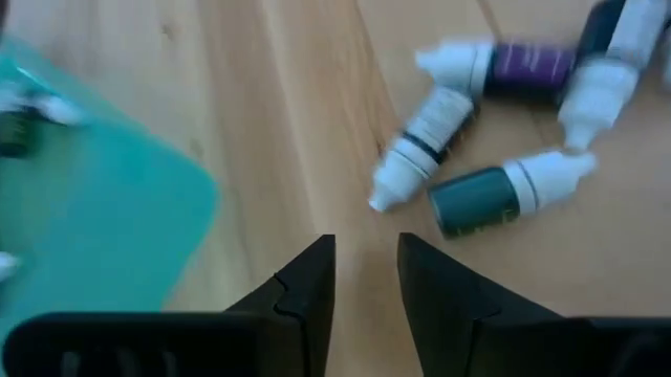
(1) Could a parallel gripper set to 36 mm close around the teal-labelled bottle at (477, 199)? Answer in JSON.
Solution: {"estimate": true}
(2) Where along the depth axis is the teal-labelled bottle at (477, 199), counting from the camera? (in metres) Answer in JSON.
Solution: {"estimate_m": 0.101}
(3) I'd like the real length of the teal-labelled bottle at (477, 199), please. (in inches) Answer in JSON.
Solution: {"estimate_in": 2.0}
